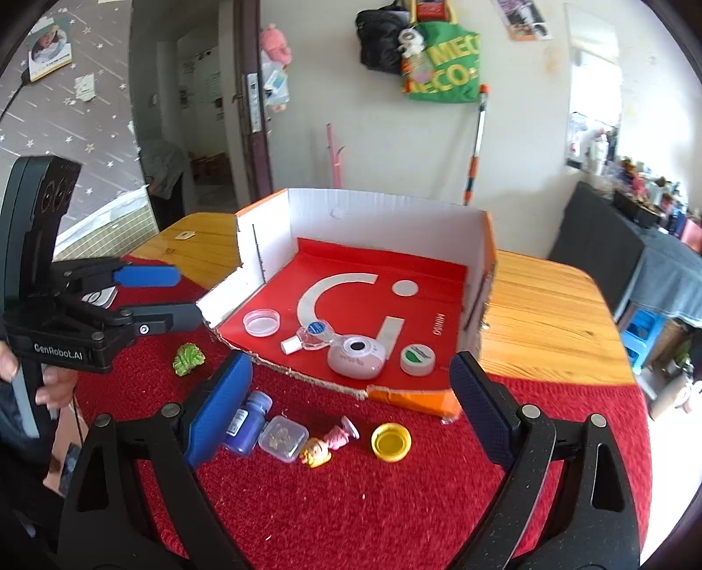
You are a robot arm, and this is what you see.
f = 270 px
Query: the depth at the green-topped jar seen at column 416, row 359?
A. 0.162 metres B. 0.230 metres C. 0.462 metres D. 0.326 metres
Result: B
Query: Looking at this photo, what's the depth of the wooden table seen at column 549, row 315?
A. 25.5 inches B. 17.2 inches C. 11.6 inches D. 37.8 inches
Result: C
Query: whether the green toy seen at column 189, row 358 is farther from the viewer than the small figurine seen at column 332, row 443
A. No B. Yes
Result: B
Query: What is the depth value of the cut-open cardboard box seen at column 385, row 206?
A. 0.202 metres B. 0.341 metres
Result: B
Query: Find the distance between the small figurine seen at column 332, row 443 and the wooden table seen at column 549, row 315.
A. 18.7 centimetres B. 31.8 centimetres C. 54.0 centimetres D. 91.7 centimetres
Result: B
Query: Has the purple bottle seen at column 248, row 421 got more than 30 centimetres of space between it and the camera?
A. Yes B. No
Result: B
